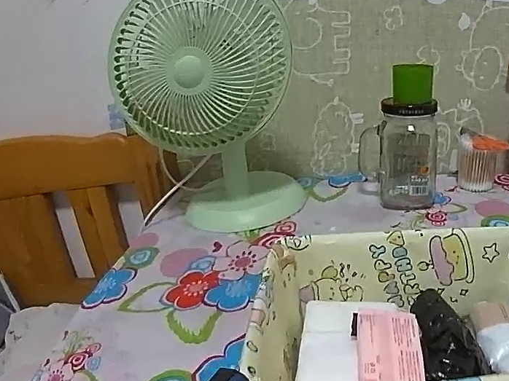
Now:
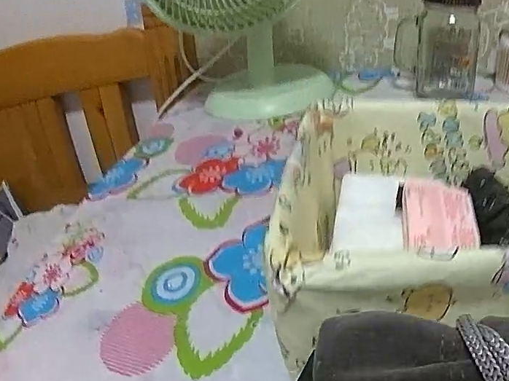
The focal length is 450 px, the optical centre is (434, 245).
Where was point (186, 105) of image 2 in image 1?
[169, 213]
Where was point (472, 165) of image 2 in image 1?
[421, 286]
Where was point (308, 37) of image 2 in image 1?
[280, 143]
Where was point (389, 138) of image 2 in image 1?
[345, 268]
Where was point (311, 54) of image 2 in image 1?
[283, 160]
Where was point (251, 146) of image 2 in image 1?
[230, 259]
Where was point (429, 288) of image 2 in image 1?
out of view
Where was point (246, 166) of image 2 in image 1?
[225, 281]
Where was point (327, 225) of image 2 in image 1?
[294, 348]
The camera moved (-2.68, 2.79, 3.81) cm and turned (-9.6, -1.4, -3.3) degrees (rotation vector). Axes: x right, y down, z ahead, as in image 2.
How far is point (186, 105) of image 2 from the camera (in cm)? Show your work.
In image 1: (169, 213)
Lens distortion: too large to triangulate
Depth ≈ 52.1 cm
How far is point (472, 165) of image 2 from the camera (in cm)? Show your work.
In image 1: (421, 286)
Lens distortion: small
With the camera's turn undone = (421, 286) rotated by (9.6, 1.4, 3.3) degrees = (432, 210)
Disparity in y = 210 - 165 = 45 px
Pixels from centre = 210 - 245 = -35 px
Depth = (focal length × move down - pixels from centre × move ahead) / disparity = (450 × 2.79 - (-35) × 3.81) / 45 = (1255.5 - (-133.35)) / 45 = 1388.85 / 45 = 30.9 cm
